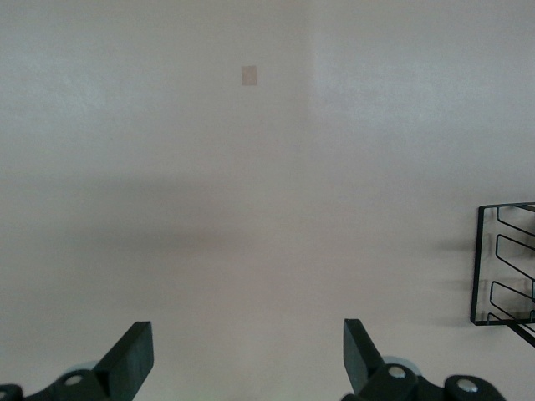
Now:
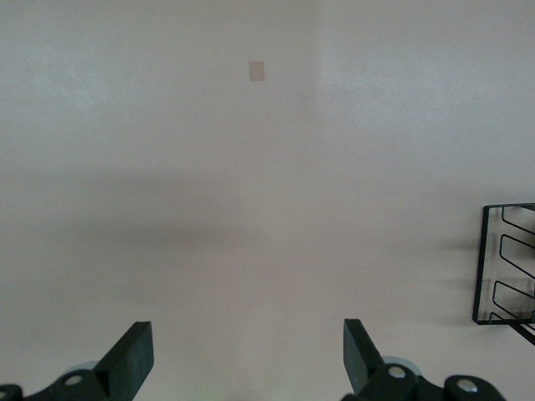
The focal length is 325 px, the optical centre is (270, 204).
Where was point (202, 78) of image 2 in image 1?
[195, 84]
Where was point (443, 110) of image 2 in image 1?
[436, 111]
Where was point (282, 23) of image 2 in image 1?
[274, 28]
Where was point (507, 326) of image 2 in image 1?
[505, 326]
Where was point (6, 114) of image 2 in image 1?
[0, 122]
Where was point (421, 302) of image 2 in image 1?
[419, 304]
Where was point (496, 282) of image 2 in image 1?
[493, 283]
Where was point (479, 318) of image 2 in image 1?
[477, 319]
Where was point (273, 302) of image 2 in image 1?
[270, 305]
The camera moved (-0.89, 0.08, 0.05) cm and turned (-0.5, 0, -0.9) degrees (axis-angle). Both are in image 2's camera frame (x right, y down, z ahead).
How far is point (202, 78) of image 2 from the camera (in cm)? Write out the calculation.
In image 1: (195, 84)
Lens distortion: small
With the camera's turn undone = (195, 84) rotated by (0.5, 0, 0.9) degrees = (197, 80)
Shift in x = 197 − 202 = -5 px, too small to triangulate
Depth ≈ 51.7 cm
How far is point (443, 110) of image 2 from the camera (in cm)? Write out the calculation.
In image 1: (436, 111)
Lens distortion: small
With the camera's turn undone = (436, 111) rotated by (0.5, 0, 0.9) degrees = (438, 111)
Shift in x = 438 − 443 = -5 px, too small to triangulate
Depth ≈ 52.2 cm
